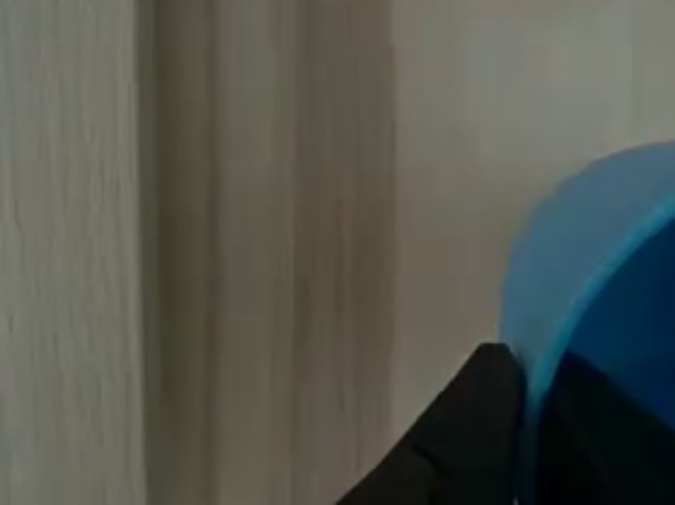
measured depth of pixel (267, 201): 218 mm
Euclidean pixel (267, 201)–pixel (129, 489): 80 mm
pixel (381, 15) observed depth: 211 mm
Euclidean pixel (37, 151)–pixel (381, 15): 92 mm
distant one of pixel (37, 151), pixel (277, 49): pixel (277, 49)
